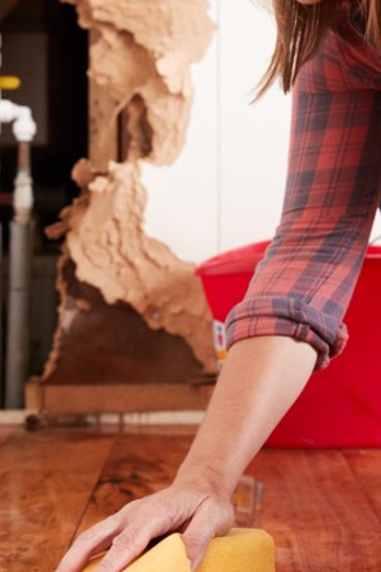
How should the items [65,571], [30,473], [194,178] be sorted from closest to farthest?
[65,571] → [30,473] → [194,178]

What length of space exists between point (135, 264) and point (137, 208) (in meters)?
0.13

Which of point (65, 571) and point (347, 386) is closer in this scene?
point (65, 571)

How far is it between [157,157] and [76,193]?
943 mm

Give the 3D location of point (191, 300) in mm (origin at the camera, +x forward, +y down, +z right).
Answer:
(2494, 35, 3)

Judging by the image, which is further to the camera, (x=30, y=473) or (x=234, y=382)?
(x=30, y=473)

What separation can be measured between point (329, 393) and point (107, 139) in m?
0.84

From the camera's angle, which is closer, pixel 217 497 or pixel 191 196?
pixel 217 497

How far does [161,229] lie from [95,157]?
25 cm

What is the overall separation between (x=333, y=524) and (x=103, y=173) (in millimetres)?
1227

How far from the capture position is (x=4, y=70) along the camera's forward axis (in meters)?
3.13

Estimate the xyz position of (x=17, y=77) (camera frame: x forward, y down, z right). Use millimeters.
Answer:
(3119, -622, -516)

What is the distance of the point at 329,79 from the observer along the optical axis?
4.49ft

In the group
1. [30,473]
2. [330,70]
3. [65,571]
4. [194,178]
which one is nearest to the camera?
[65,571]

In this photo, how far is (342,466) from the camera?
2.02 m

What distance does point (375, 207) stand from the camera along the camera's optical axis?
140 centimetres

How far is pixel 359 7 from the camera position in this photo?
1.20m

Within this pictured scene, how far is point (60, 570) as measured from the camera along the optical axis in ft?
3.68

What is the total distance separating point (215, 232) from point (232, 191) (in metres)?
0.10

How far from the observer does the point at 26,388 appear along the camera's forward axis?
2542 mm

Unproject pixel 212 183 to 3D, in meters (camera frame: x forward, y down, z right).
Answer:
(2.48, -0.24, 0.05)

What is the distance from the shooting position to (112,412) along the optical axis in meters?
2.52

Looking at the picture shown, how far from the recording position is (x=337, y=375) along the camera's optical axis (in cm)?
216
